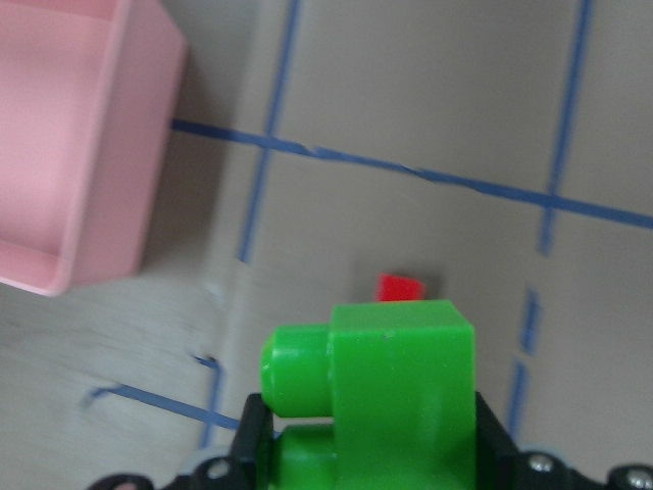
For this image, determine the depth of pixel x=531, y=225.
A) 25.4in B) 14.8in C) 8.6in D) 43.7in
B
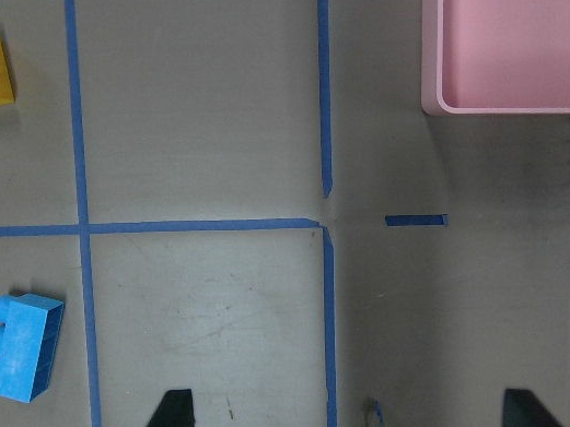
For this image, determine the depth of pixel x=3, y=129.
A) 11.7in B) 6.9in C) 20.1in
C
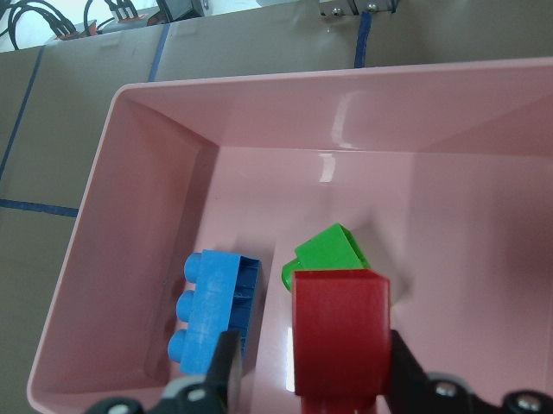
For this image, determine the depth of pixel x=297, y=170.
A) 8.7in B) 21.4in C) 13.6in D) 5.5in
C
